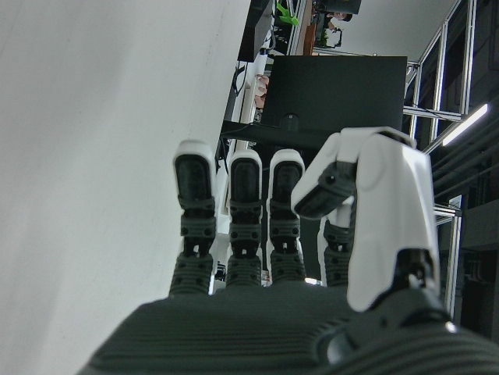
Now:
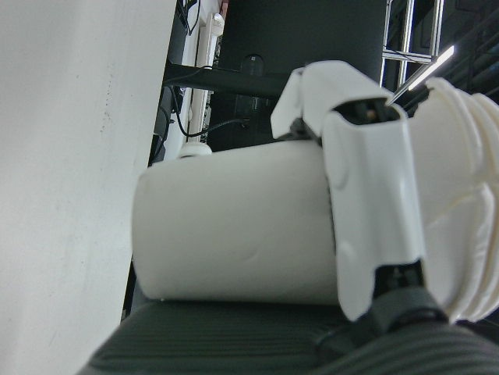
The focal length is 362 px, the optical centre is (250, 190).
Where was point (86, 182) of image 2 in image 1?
[167, 204]
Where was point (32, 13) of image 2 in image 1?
[155, 92]
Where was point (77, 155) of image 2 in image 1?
[165, 183]
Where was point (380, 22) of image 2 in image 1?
[400, 89]
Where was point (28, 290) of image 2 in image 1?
[130, 273]
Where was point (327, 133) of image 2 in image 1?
moved
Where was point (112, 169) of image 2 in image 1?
hidden
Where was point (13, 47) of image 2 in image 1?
[145, 112]
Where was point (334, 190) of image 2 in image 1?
moved
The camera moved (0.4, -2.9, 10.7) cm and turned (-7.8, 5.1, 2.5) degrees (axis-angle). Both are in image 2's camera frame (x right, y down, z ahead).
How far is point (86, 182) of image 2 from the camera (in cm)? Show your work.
Match in image 1: (167, 204)
Lens distortion: small
With the camera's turn undone = (167, 204) rotated by (7.8, -5.1, -2.5) degrees = (132, 159)
Disparity in x = 132 − 86 = 46 px
Pixels from centre = 132 − 250 = -118 px
Depth = (focal length × move right − pixels from centre × move ahead) / disparity = (362 × 0.4 − (-118) × 10.7) / 46 = (144.8 − (-1262.6)) / 46 = 1407.4 / 46 = 30.6 cm
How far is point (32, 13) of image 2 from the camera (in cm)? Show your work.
Match in image 1: (155, 92)
Lens distortion: small
With the camera's turn undone = (155, 92) rotated by (7.8, -5.1, -2.5) degrees = (108, 38)
Disparity in x = 108 − 32 = 76 px
Pixels from centre = 108 − 250 = -142 px
Depth = (focal length × move right − pixels from centre × move ahead) / disparity = (362 × 0.4 − (-142) × 10.7) / 76 = (144.8 − (-1519.4)) / 76 = 1664.2 / 76 = 21.9 cm
